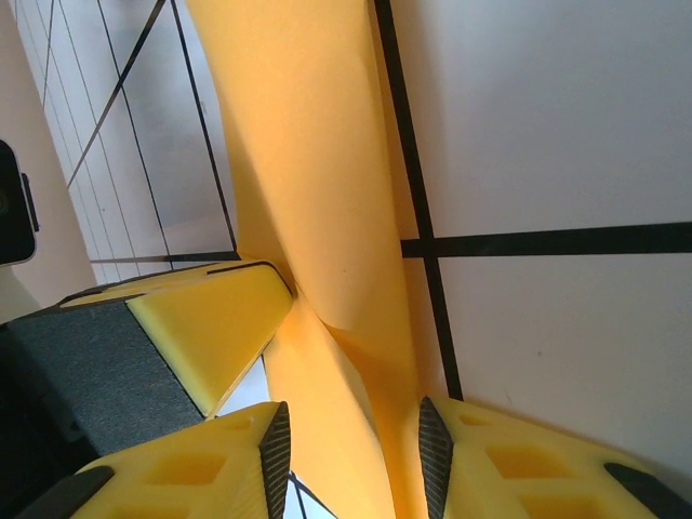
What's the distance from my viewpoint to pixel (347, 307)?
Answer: 107mm
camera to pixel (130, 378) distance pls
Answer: 108mm
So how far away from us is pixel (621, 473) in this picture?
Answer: 60mm
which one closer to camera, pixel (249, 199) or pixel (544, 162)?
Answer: pixel (544, 162)
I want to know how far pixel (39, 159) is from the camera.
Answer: 564mm
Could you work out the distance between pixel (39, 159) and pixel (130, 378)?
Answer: 601mm
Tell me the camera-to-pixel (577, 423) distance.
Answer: 72mm
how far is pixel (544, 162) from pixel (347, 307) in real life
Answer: 58mm
